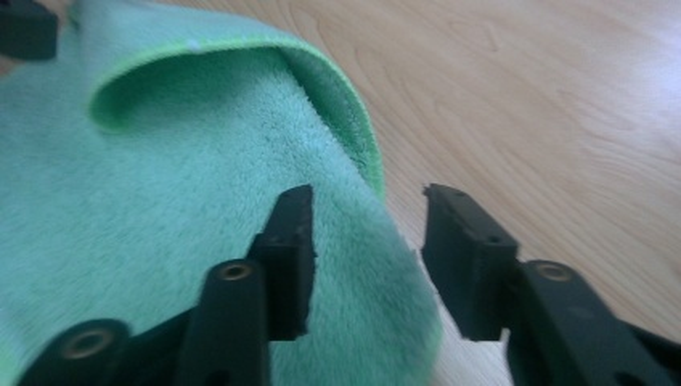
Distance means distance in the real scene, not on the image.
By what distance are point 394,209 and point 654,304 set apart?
0.10m

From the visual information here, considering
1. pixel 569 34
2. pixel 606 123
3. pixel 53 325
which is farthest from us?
pixel 569 34

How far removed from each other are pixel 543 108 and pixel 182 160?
164mm

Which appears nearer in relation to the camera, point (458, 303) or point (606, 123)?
point (458, 303)

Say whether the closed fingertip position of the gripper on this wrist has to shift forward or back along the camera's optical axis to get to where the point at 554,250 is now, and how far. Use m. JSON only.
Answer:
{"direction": "forward", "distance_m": 0.025}

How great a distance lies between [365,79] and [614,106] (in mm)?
119

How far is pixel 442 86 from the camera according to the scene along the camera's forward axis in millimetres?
173

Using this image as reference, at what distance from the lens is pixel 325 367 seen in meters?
0.09

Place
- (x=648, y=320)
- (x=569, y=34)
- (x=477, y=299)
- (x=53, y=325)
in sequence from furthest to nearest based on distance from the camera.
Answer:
1. (x=569, y=34)
2. (x=648, y=320)
3. (x=53, y=325)
4. (x=477, y=299)

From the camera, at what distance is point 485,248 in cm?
7.2

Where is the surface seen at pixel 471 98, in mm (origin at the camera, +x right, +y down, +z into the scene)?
(64, -46, 169)

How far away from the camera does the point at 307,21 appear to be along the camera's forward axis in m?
0.20

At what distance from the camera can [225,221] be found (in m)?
0.12

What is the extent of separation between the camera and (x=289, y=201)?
92mm

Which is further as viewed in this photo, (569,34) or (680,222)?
(569,34)

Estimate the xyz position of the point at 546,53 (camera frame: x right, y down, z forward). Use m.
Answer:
(0.108, -0.073, 0.179)

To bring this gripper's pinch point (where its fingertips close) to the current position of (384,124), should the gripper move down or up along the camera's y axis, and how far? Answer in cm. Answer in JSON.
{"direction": "up", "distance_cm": 4.1}

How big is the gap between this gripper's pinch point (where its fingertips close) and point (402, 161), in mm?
53

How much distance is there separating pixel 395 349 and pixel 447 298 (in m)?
0.02

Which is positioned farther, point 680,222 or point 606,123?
point 606,123

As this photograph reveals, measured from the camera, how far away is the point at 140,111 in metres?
0.15

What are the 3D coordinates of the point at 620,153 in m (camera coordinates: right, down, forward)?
(0.126, -0.018, 0.154)

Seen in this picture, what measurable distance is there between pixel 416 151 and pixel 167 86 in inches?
4.64

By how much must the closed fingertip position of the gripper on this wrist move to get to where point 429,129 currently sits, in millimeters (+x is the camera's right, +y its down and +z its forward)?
(33, -38, 50)

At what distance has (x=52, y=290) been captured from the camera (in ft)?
0.36

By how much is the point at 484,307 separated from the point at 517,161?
0.333 ft

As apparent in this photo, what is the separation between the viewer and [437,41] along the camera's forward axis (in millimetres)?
186
